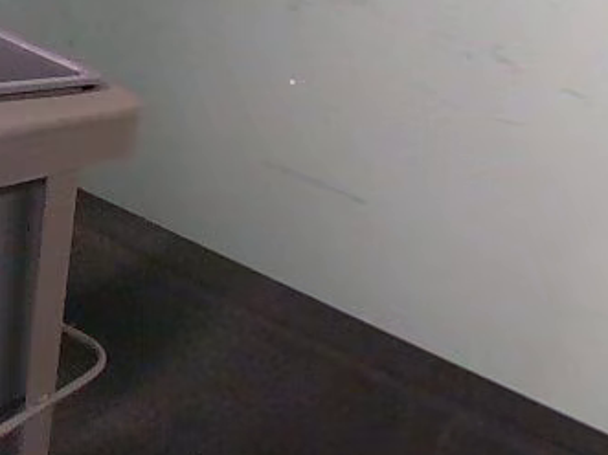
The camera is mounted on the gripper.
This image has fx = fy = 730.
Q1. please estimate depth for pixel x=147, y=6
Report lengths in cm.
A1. Roughly 81.1 centimetres.

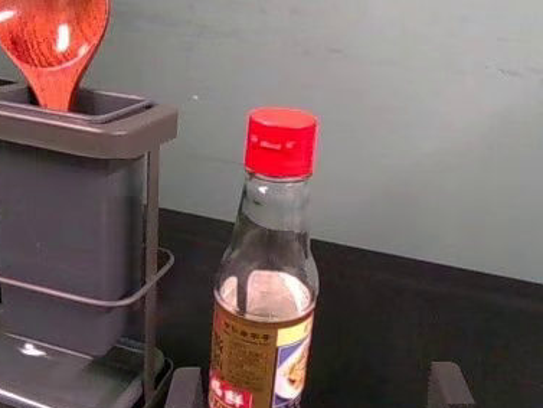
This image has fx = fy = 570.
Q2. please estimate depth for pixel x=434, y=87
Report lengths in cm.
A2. Roughly 75.4 centimetres.

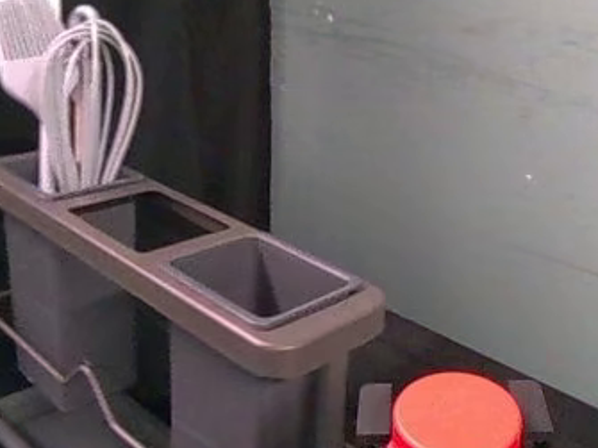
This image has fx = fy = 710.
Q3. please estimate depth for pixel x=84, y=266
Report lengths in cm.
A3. Roughly 37.0 centimetres.

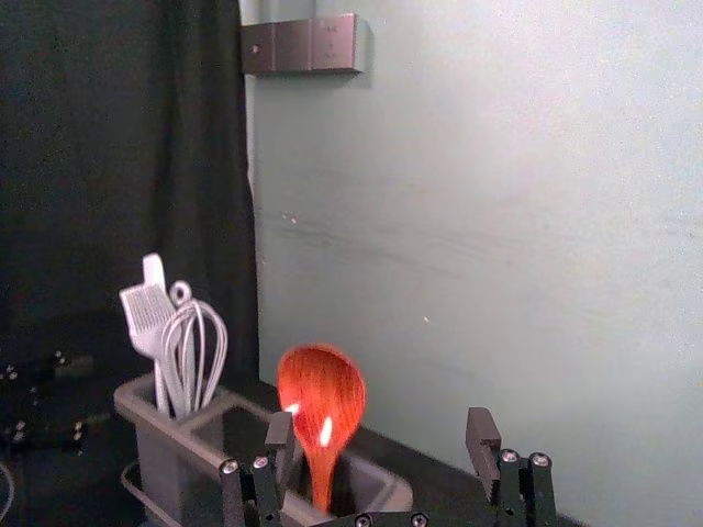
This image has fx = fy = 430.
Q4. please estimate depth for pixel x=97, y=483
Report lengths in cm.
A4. Roughly 44.9 centimetres.

